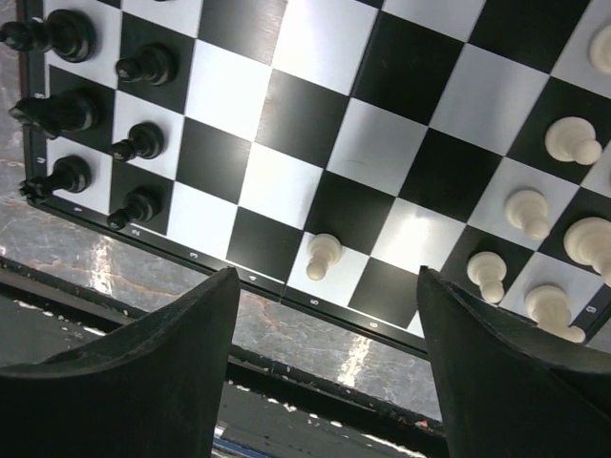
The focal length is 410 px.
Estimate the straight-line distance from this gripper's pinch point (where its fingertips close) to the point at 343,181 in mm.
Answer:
46

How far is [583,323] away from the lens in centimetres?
17.6

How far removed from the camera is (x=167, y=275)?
242 millimetres

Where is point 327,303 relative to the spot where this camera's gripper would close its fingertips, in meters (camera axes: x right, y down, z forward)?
(0.003, 0.019, 0.055)

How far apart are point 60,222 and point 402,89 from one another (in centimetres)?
20.4

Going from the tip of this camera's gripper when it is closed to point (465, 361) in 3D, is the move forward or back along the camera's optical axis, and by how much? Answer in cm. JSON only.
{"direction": "back", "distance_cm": 5.5}

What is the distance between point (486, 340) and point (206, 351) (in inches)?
2.81

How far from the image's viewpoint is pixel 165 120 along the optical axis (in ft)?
0.593

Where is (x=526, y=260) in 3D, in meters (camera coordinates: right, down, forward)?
(0.094, 0.013, 0.169)

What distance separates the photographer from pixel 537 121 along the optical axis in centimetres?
14.5

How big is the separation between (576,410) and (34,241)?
0.930 ft

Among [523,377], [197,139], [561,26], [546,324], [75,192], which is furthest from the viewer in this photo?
[75,192]

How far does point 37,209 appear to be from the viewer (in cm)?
22.2

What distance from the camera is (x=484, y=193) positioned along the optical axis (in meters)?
0.161

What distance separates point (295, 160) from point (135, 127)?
0.070m

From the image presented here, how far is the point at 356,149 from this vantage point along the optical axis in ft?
0.545

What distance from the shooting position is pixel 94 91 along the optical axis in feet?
0.598

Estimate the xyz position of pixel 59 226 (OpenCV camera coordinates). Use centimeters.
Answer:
(-14.1, -0.1, 24.4)

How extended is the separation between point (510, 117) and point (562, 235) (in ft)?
0.179

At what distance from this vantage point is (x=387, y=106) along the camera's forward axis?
15.6cm

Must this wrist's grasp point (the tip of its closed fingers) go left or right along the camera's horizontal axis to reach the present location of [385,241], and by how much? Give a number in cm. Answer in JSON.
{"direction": "right", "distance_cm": 2.8}

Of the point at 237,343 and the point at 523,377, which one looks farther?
the point at 237,343

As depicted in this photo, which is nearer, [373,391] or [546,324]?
[546,324]

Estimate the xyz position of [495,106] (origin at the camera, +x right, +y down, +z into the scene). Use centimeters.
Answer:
(7.0, -4.5, 14.6)

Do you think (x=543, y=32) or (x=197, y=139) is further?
(x=197, y=139)

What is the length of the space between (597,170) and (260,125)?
0.132 m

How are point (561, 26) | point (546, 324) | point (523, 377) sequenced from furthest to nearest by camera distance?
point (546, 324), point (561, 26), point (523, 377)
